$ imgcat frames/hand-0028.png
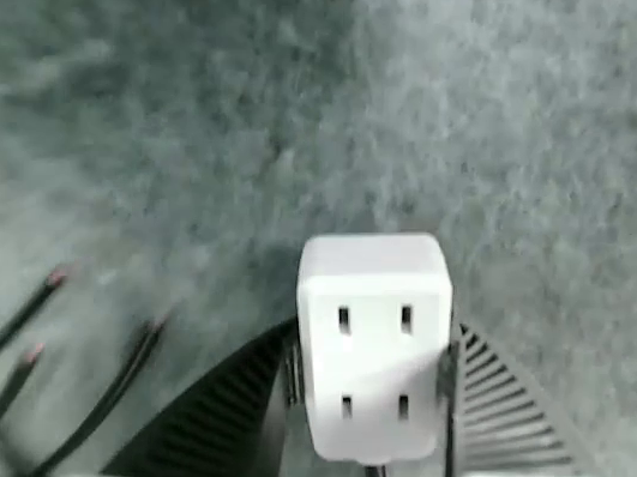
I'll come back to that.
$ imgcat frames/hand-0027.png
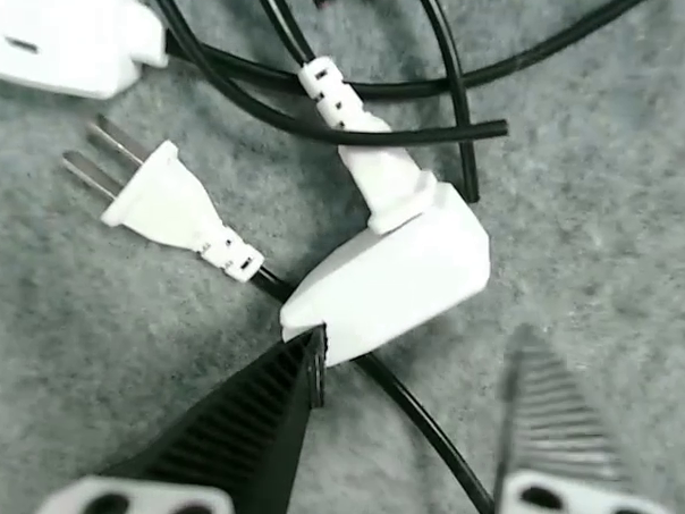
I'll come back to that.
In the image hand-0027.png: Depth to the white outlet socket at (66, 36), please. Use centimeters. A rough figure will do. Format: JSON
{"answer_cm": 10}
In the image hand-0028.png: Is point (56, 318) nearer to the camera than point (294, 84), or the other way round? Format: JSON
{"answer": "point (294, 84)"}
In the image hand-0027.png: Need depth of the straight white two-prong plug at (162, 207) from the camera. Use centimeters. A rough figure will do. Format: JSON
{"answer_cm": 12}
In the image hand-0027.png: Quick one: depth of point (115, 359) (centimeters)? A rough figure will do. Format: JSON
{"answer_cm": 14}
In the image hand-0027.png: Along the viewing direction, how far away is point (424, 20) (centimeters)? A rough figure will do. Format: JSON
{"answer_cm": 10}
